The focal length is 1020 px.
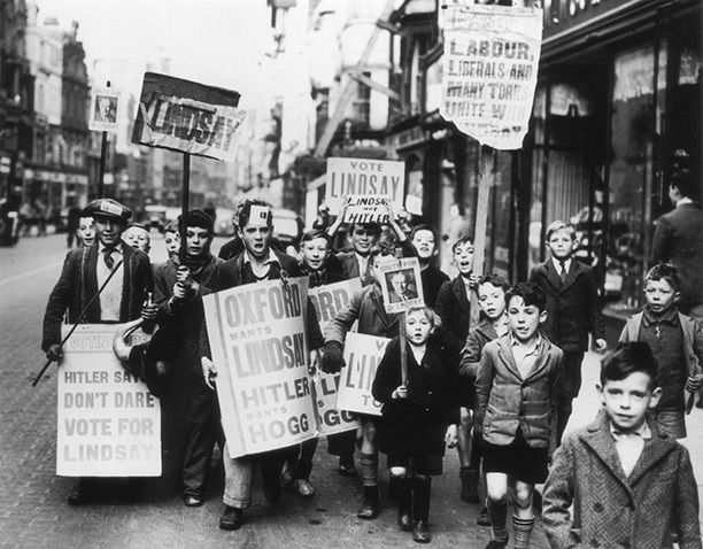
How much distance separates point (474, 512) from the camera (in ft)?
22.5

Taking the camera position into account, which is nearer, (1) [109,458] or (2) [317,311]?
(1) [109,458]

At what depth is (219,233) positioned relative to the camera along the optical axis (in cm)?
6038

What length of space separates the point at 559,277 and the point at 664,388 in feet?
4.90

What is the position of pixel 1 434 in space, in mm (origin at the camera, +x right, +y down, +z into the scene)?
(-2910, 1333, 8508)

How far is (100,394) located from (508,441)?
2.85m

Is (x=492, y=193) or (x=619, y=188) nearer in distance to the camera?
(x=619, y=188)

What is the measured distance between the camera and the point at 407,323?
20.7 feet

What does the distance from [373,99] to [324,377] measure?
119 feet

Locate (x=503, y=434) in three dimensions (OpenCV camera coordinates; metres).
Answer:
(0.83, 0.87, 5.56)

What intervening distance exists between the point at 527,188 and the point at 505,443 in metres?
12.5

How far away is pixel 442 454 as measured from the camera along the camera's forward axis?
20.5ft

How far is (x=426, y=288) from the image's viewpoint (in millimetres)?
8055

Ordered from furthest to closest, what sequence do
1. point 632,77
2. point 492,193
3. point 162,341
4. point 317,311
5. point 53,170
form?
point 53,170, point 492,193, point 632,77, point 317,311, point 162,341

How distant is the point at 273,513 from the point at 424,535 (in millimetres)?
1091

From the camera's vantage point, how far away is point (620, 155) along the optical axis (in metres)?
14.0

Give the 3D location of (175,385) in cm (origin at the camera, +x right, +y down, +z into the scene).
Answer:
(-120, 75, 696)

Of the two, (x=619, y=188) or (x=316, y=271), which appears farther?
(x=619, y=188)

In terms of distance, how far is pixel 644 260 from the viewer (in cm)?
1281

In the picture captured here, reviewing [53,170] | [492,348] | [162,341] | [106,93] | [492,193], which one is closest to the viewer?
[492,348]

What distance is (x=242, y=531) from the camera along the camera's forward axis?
6.28 metres

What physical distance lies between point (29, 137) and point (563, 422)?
214ft

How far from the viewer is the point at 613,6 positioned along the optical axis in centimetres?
1334
